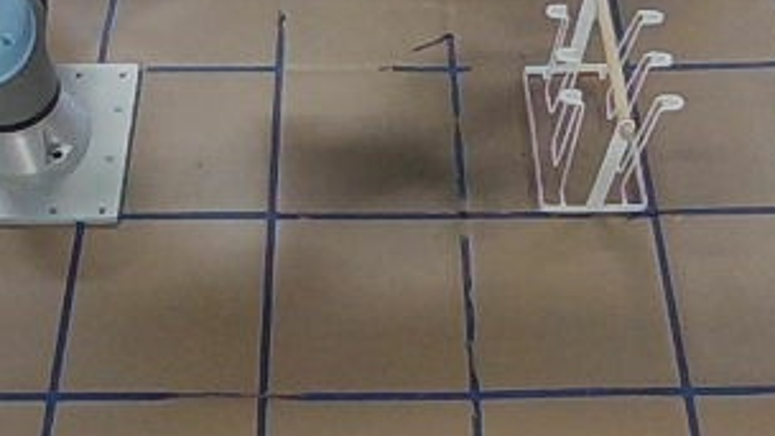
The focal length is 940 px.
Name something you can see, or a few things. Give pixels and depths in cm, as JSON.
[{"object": "white cup drying rack", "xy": [592, 133], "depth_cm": 123.5}]
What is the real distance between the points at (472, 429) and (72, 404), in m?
0.45
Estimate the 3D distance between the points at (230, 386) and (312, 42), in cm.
52.3
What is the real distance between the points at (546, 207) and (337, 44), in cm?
38.2
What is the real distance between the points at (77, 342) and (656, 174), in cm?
74.5
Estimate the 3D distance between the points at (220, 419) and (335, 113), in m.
0.45
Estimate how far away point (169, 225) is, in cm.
118.0
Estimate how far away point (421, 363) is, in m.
1.08
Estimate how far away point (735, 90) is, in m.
1.27
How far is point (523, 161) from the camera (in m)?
1.22
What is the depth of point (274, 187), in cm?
120.0
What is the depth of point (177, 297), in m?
1.12
